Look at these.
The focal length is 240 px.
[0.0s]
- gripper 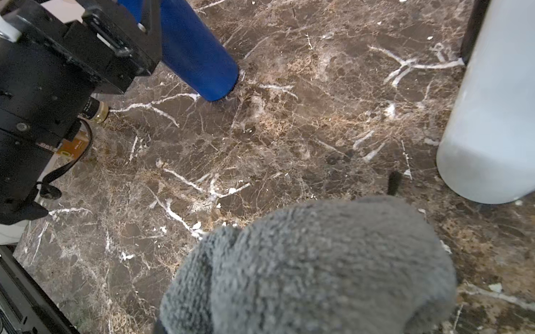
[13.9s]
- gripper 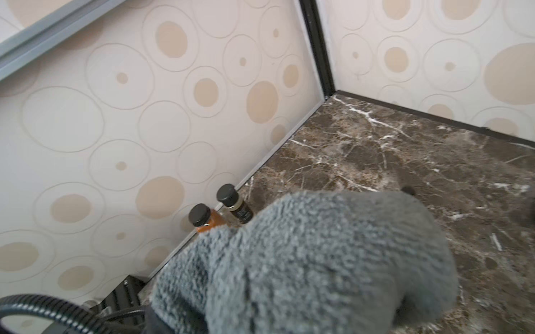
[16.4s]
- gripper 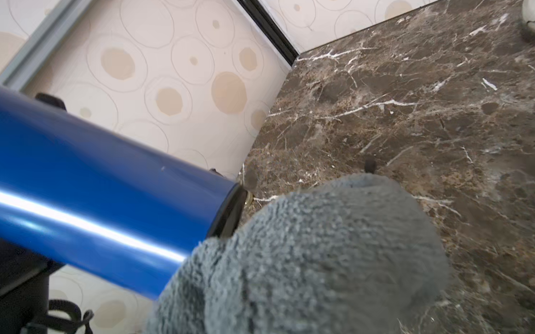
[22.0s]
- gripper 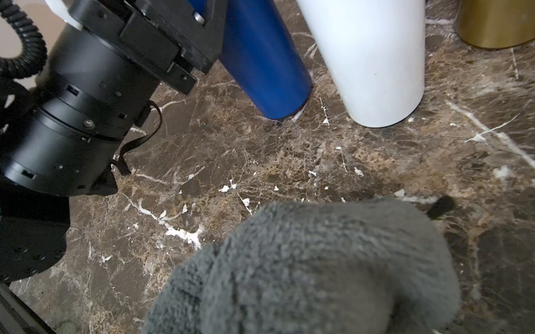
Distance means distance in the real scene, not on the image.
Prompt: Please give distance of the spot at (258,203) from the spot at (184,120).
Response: approx 19.1cm

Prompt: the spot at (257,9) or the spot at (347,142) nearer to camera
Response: The spot at (257,9) sits closer.

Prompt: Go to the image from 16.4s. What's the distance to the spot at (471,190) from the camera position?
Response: It's roughly 24.6cm from the lens.

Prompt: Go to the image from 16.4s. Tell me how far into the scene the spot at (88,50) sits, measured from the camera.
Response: Close to 49.3cm.

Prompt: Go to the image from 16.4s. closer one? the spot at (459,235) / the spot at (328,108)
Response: The spot at (459,235) sits closer.

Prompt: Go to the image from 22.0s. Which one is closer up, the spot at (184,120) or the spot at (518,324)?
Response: That would be the spot at (518,324).

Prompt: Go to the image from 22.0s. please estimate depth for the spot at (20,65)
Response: It's about 14.1cm away.

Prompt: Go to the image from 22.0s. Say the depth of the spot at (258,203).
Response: 24.2cm.

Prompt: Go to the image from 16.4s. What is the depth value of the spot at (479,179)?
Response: About 24.6cm from the camera.

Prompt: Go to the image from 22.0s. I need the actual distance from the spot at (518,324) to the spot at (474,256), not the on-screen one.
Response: 3.6cm or so.

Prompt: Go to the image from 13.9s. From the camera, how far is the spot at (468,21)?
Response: It's 39.5cm away.

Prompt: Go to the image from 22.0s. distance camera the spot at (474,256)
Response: Estimated at 14.0cm.

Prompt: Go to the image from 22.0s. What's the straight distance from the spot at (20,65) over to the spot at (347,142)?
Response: Best guess: 21.9cm.

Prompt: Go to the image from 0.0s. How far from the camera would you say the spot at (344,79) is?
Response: It's about 25.4cm away.

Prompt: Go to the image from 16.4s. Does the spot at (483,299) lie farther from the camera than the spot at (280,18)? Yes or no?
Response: no

